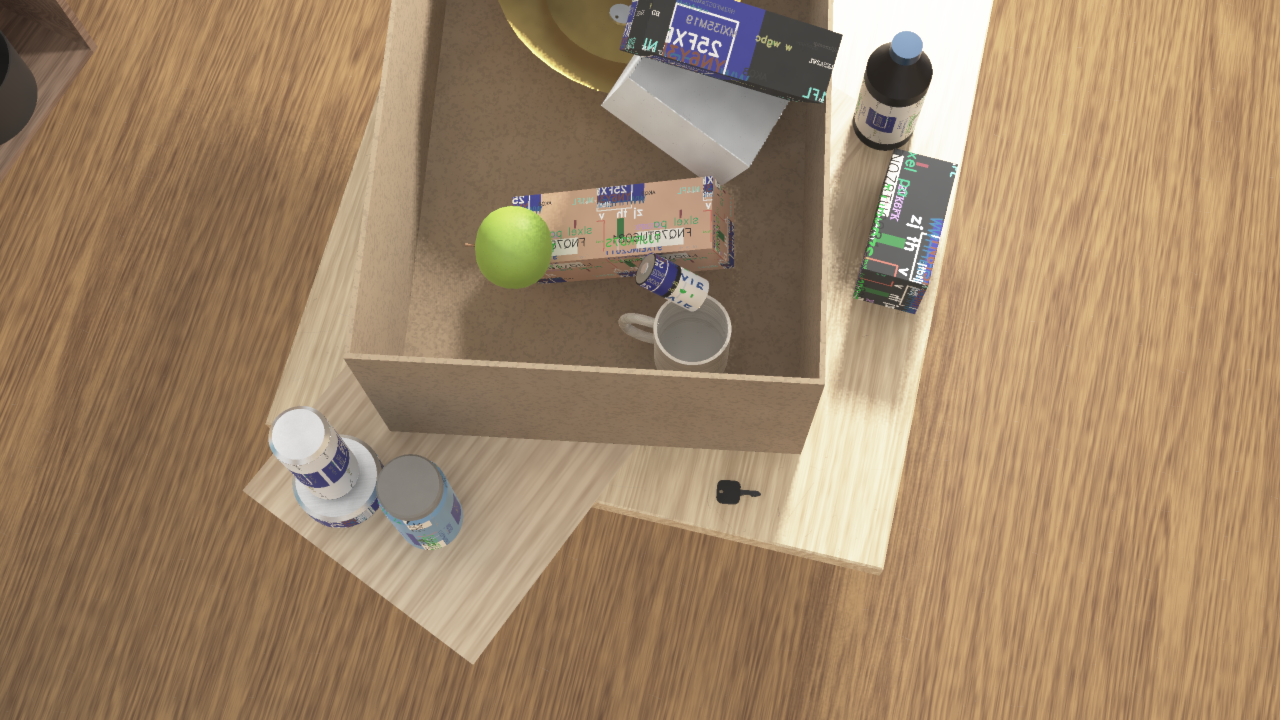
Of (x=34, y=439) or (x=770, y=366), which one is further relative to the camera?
(x=34, y=439)

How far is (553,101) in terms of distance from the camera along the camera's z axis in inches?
60.26

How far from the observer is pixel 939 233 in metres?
1.396

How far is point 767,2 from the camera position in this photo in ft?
5.136

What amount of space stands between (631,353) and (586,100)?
0.286 m

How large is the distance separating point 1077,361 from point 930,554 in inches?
15.79

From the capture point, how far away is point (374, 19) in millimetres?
2546

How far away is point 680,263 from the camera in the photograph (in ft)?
4.539

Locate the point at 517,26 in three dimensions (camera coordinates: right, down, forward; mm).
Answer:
(-118, -322, 1404)

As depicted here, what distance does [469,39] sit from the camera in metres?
1.556

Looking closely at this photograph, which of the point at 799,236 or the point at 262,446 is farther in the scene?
the point at 262,446

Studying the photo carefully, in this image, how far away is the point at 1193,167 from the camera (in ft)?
7.976

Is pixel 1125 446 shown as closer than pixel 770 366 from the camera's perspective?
No

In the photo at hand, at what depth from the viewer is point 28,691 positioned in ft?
7.156

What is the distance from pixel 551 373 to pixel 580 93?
43.1 cm

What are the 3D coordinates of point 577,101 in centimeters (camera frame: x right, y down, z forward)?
(-6.6, -27.2, 153.0)

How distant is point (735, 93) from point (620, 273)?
0.209 m

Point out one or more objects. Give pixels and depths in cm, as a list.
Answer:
- bottle (892, 92): 140.4 cm
- box (735, 45): 123.8 cm
